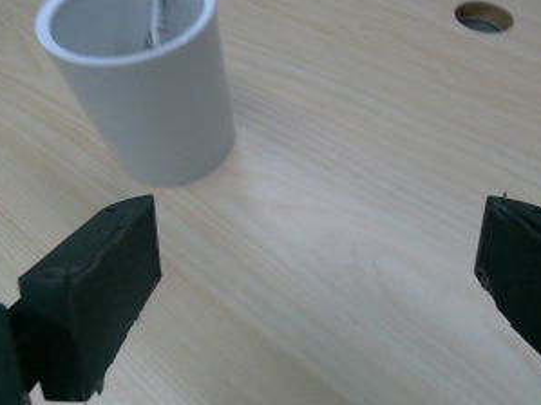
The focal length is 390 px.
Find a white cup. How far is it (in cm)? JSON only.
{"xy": [152, 93], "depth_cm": 18.6}
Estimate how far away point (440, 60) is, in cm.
31.1
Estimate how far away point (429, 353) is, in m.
0.19
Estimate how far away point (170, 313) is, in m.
0.20
